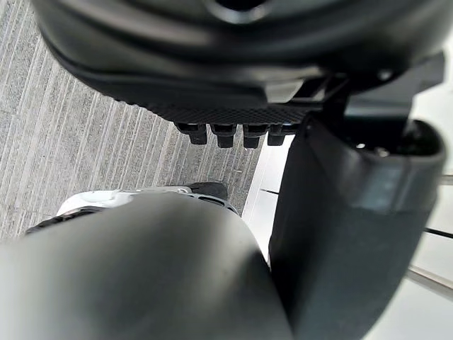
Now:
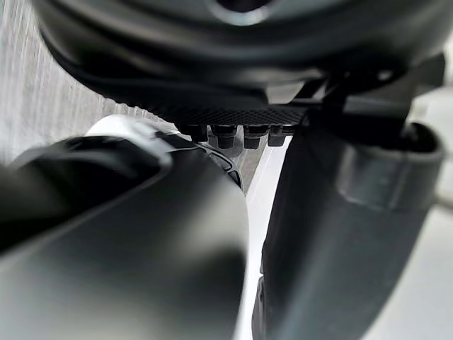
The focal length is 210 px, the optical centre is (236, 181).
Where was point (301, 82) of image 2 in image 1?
on the gripper
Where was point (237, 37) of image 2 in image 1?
on the gripper
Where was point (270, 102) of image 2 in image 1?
on the gripper
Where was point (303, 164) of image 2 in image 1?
on the gripper
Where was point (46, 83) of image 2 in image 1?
[21, 161]
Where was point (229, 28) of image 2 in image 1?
on the gripper
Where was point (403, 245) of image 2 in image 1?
on the gripper
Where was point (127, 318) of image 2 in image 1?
out of view
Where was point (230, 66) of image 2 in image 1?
on the gripper
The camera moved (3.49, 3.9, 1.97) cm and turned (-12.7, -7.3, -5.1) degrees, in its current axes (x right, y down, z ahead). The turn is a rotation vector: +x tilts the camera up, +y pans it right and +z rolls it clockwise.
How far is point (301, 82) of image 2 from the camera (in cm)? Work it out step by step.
Match in image 1: it moves with the camera, so can't triangulate
Depth ≈ 5.0 cm
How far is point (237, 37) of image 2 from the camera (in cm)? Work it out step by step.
Match in image 1: it moves with the camera, so can't triangulate
Depth ≈ 4.2 cm
